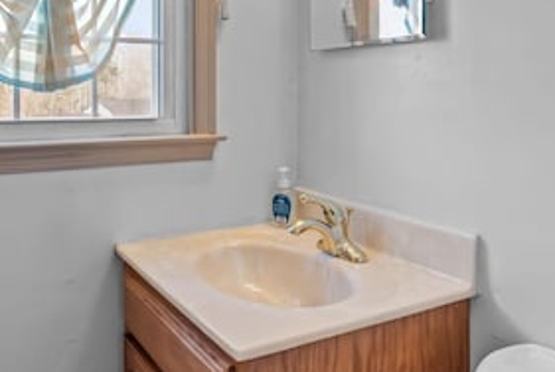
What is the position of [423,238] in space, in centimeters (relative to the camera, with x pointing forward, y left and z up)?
(135, -33, -11)

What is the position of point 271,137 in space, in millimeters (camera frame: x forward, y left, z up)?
(1699, 29, 164)

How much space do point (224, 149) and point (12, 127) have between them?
611 millimetres

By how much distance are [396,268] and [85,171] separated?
0.82m

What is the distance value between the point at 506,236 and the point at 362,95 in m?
0.50

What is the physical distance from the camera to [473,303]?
1.28m

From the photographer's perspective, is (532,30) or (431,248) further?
(431,248)

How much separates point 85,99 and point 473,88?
974 mm

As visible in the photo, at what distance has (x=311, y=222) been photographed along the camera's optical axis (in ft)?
4.67

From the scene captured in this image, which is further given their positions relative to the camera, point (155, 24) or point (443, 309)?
point (155, 24)

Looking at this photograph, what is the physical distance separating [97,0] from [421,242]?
1024mm

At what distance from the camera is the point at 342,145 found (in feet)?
5.14

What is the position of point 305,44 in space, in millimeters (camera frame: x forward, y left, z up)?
(1659, -82, 457)

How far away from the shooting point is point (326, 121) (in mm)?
1609

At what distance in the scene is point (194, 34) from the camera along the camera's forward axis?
1480 mm

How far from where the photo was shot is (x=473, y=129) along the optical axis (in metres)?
1.21

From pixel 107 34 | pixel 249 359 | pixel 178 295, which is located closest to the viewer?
pixel 249 359

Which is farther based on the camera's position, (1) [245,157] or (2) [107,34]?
(1) [245,157]

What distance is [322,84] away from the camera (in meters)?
1.60

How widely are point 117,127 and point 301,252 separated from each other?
61cm

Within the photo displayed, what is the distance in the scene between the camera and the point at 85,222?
4.59ft

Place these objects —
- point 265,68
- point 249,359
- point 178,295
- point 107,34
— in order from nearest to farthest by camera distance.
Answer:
point 249,359
point 178,295
point 107,34
point 265,68

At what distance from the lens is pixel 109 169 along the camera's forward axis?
1.41m
